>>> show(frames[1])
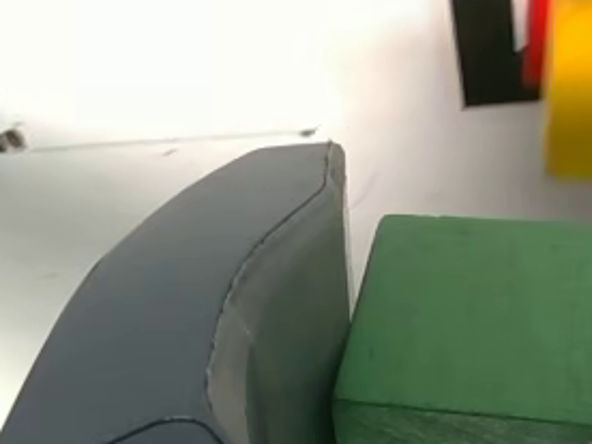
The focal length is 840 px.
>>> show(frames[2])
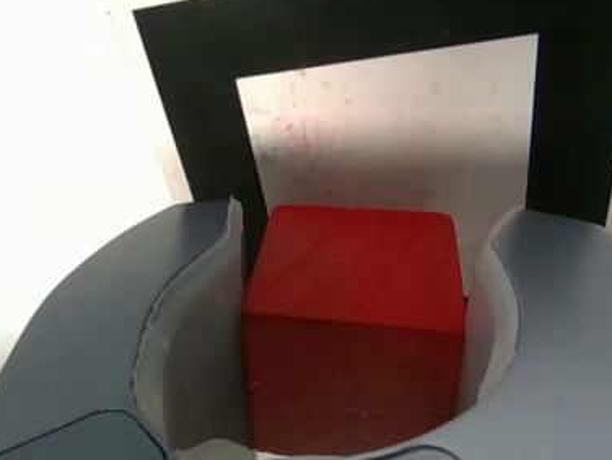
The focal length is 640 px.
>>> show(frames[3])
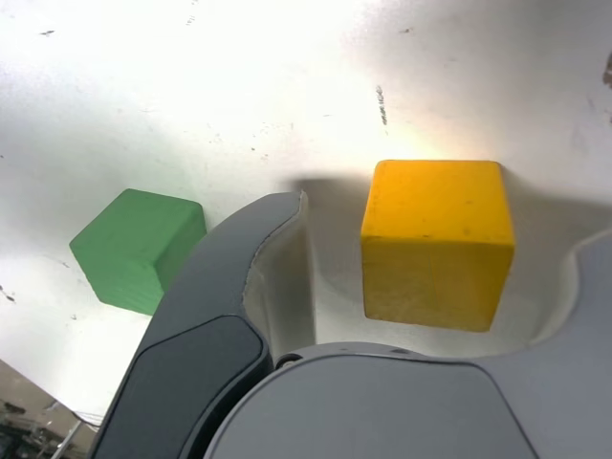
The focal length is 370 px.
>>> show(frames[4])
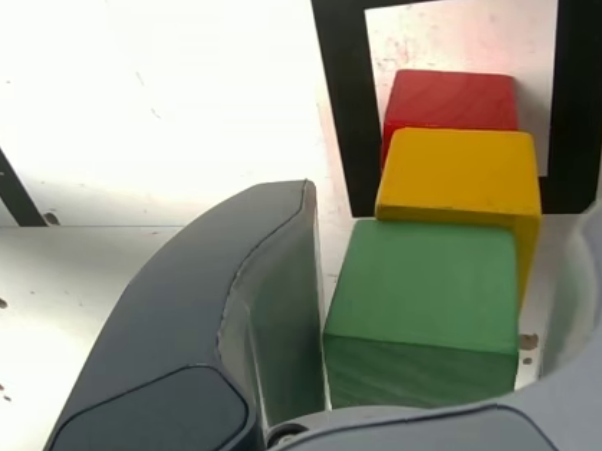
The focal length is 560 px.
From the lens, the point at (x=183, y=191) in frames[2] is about 160 millimetres away.
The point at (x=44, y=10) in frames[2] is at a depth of 132 millimetres.
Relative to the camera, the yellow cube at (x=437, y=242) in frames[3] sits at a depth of 100 millimetres.
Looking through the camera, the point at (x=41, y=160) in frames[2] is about 156 millimetres away.
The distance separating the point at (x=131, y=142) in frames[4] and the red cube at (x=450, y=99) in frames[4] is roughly 144 millimetres.
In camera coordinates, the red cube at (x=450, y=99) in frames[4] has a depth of 182 millimetres.
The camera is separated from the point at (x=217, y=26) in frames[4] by 210 millimetres.
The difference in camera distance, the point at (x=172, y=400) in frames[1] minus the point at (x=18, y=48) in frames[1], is -208 millimetres.
